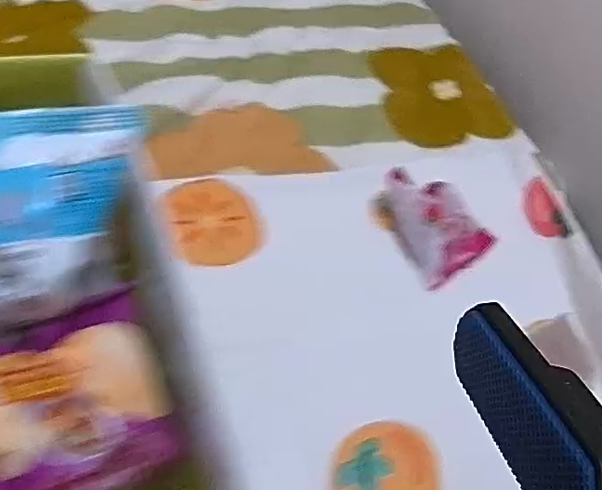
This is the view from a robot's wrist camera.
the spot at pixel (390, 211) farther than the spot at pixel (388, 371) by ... 0.09m.
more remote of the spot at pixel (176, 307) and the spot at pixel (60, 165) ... The spot at pixel (176, 307).
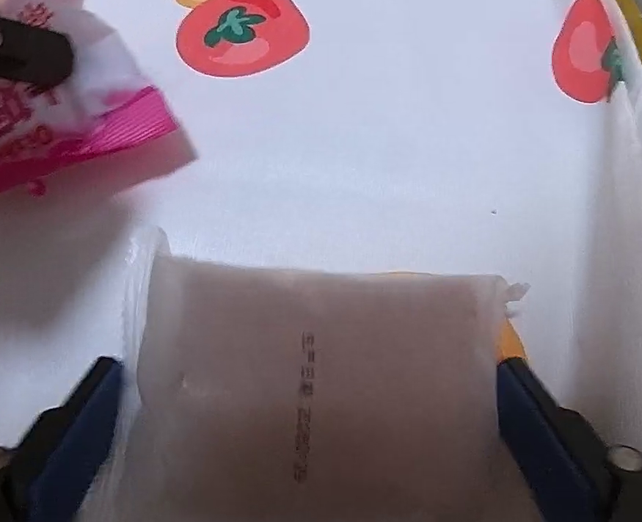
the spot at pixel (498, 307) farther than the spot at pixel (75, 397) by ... 0.03m.
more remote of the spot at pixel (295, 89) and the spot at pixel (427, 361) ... The spot at pixel (295, 89).
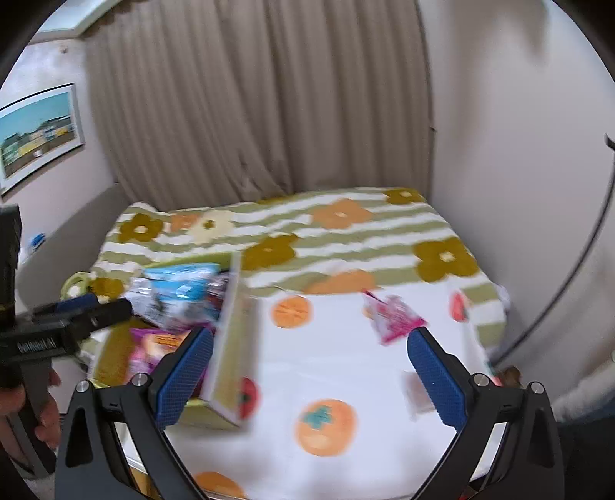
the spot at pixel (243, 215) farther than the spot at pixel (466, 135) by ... 0.43m.
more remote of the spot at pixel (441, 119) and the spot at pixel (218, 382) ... The spot at pixel (441, 119).
